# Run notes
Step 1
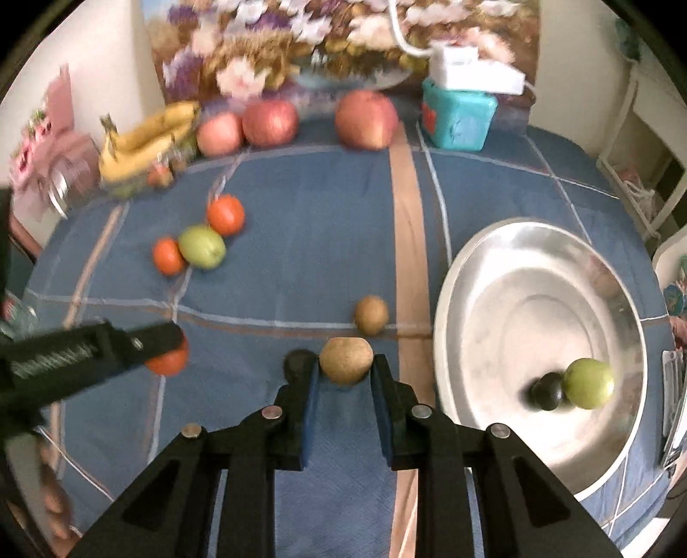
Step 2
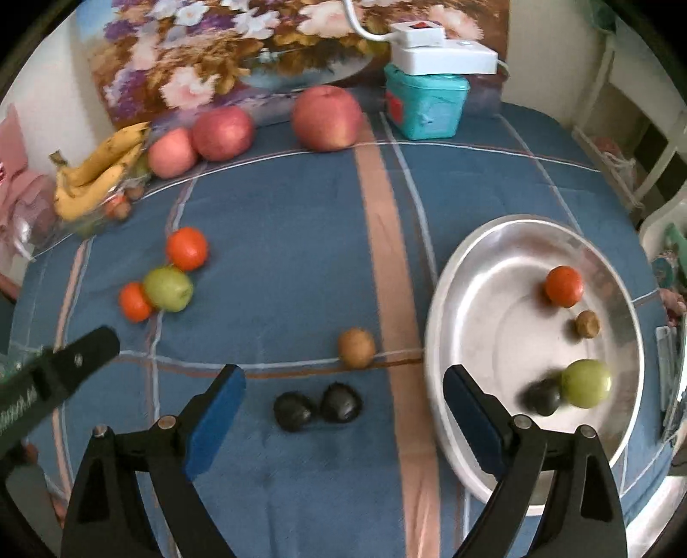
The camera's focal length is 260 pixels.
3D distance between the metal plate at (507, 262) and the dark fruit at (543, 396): 0.11 meters
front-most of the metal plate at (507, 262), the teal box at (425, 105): The metal plate
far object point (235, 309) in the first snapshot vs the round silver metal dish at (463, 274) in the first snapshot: Point (235, 309) in the first snapshot
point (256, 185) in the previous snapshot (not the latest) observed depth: 0.27 meters
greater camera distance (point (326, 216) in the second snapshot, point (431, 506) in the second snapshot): Point (326, 216) in the second snapshot
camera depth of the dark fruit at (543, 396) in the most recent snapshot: 0.13 meters
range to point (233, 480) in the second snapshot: 0.15 meters
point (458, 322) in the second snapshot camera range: 0.17 meters
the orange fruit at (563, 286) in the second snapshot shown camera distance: 0.16 meters
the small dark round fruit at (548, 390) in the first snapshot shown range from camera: 0.13 meters
